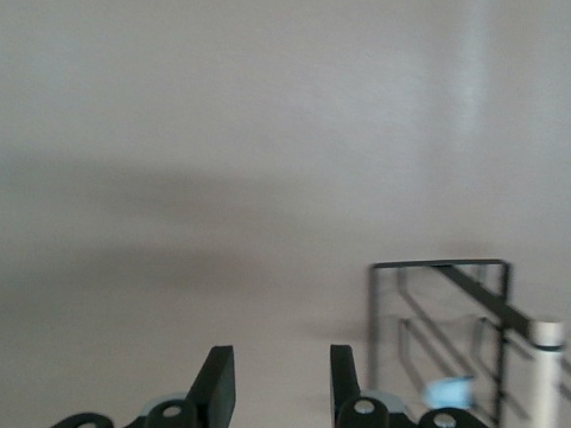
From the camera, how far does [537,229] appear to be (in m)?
0.426

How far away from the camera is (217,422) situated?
0.458ft

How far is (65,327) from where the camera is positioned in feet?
1.421

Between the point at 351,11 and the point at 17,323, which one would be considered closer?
the point at 351,11

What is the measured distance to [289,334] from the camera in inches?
17.28

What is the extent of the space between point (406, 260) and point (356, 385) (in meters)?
0.312

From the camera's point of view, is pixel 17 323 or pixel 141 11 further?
pixel 17 323

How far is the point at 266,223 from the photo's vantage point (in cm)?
42.0

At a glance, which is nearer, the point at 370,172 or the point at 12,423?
the point at 370,172

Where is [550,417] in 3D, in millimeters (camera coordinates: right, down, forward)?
(158, 122, 267)

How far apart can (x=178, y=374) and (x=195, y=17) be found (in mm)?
324

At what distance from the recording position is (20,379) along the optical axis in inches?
17.34

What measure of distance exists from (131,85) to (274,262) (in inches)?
7.86

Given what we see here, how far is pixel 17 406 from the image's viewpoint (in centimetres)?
44.5

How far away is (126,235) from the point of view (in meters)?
0.420

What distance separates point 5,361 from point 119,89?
269 millimetres

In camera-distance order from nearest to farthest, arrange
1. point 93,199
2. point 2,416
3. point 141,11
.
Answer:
point 141,11 < point 93,199 < point 2,416

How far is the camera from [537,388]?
0.265m

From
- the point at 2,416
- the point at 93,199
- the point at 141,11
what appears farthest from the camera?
the point at 2,416

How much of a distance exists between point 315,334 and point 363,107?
217 millimetres

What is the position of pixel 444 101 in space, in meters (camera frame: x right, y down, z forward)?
(0.144, -0.102, 0.404)

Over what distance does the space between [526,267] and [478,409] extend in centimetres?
14.6

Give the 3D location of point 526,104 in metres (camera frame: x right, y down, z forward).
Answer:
(0.222, -0.100, 0.406)
